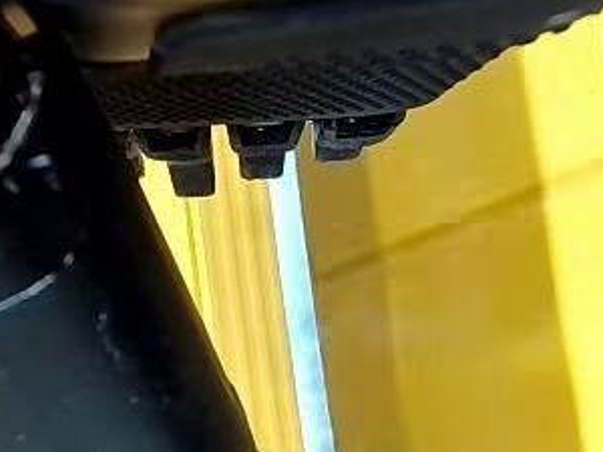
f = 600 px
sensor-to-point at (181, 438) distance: 2.5in.
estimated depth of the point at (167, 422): 2.4in.
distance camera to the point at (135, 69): 2.7in.
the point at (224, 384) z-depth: 2.8in.
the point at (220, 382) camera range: 2.7in.
